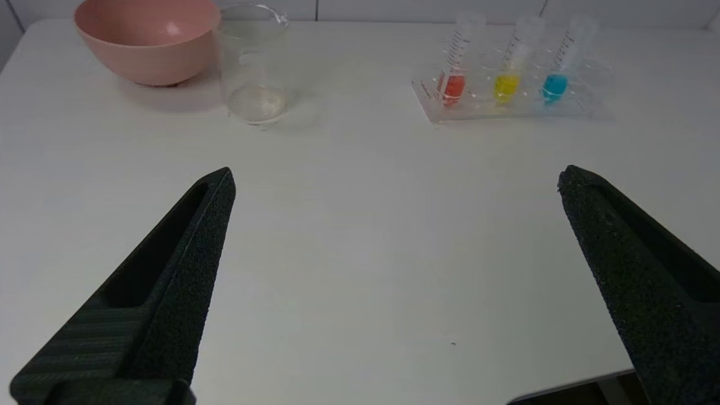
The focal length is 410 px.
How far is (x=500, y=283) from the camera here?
1.209 ft

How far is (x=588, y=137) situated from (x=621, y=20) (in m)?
0.386

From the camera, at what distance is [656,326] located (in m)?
0.079

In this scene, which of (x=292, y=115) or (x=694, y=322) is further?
(x=292, y=115)

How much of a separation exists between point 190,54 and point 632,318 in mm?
468

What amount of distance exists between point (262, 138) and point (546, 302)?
1.065 feet

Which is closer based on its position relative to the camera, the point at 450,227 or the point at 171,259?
the point at 171,259

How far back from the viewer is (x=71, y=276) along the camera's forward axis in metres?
0.329

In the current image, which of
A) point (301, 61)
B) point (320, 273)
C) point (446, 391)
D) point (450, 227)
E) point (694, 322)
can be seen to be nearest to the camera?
point (694, 322)

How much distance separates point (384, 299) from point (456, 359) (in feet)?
0.238

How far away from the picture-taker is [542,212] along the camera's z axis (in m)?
0.427

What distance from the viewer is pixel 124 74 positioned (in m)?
0.451

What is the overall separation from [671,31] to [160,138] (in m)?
0.882

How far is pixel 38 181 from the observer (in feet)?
1.254

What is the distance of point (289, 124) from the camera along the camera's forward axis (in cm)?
46.6

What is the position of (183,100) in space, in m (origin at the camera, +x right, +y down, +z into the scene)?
(-0.203, -0.117, 0.473)

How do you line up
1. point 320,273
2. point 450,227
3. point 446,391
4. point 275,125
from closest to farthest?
1. point 446,391
2. point 320,273
3. point 450,227
4. point 275,125

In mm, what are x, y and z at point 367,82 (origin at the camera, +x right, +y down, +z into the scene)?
(9, -156, 533)

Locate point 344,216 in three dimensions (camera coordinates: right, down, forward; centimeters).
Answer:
(-1.5, 1.3, 39.6)

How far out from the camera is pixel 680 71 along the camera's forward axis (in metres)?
0.650

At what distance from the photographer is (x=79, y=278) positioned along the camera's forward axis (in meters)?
0.328

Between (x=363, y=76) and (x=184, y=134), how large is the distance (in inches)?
9.28
